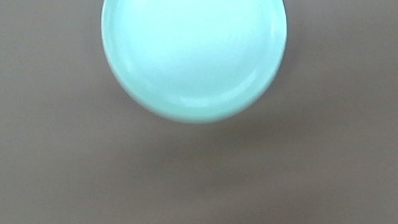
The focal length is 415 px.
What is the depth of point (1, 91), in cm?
44.6
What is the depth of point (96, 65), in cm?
44.0
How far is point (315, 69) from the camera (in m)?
0.445
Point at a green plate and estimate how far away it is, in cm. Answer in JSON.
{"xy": [193, 26], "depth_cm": 42.8}
